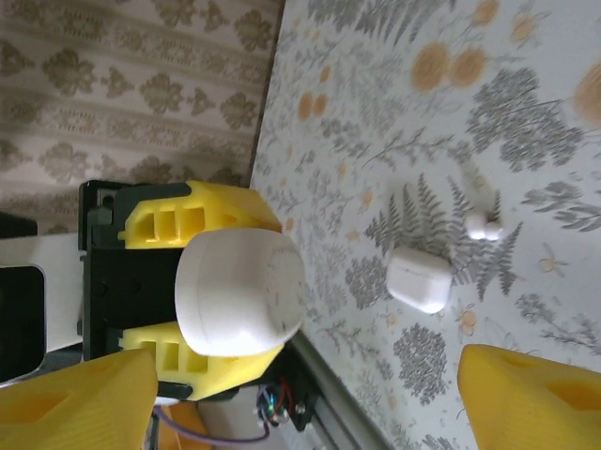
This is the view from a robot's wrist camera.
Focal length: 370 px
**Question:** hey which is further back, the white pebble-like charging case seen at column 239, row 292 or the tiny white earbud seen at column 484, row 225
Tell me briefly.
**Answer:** The tiny white earbud, I'd say.

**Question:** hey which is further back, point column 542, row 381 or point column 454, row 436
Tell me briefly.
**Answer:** Point column 454, row 436, I'd say.

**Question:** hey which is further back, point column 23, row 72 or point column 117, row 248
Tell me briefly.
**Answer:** Point column 23, row 72, I'd say.

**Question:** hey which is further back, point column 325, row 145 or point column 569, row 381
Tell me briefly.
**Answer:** Point column 325, row 145, I'd say.

